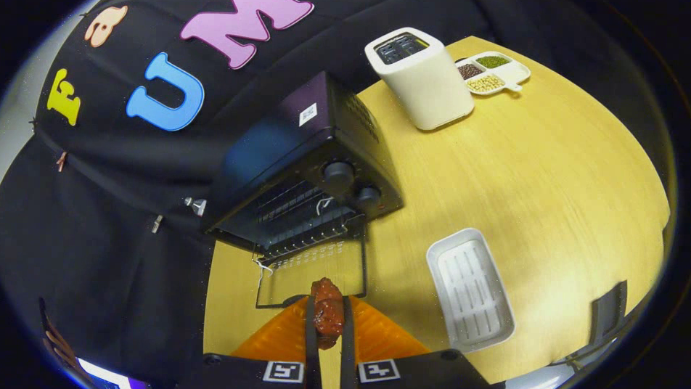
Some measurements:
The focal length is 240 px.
Please determine how far apart point (x=483, y=69) and the white ridged tray at (x=469, y=289) are. Use centimeters.
49.4
How far apart are the black toaster oven at (x=308, y=165) and the white toaster at (x=420, y=78) in real space, point to point, in centimeters?
22.1
is the white toaster at (x=420, y=78) closer than 49 cm to the camera
(yes/no)
Yes.
Let me know the depth of point (x=328, y=133). Use centimeters.
24.0
Find the distance between the white ridged tray at (x=469, y=289) and the camera. Use centimeters.
23.7
What's the range from the camera to point (x=483, y=69), in centimeters?
38.5
